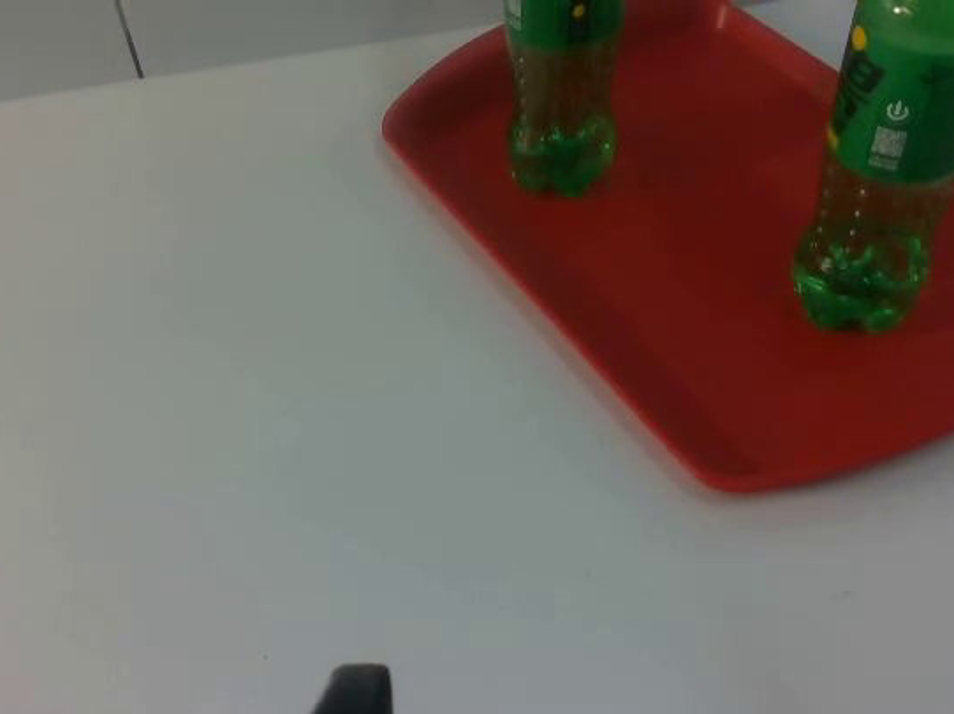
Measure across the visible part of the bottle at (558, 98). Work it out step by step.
Physical size ≈ 5.0 cm
Endpoints: (516, 98), (609, 98)
Apparent size = 609 - 516 = 93 px
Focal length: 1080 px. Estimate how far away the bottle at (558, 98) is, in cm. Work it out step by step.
Distance = focal length * physical size / apparent size = 1080 * 5.0 / 93 = 58.1 cm
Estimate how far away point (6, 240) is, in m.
0.63
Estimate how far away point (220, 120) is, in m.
0.69
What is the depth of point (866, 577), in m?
0.45
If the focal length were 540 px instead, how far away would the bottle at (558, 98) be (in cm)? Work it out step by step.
Distance = focal length * physical size / apparent size = 540 * 5.0 / 93 = 29.0 cm
